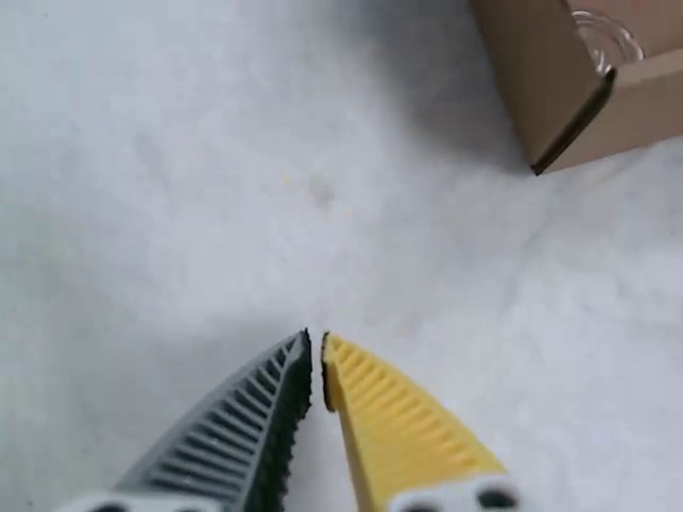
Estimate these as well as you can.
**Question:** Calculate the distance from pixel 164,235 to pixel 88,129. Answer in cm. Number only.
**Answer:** 4.7

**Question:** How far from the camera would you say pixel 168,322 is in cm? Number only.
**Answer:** 15.7

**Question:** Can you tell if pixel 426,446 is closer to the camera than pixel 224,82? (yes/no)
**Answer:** yes

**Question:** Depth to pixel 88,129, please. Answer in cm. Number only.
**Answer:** 16.5

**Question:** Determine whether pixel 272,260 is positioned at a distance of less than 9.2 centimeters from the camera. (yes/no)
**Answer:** no

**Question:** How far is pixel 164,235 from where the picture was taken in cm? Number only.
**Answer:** 15.9

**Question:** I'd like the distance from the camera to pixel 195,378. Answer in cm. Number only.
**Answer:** 15.4

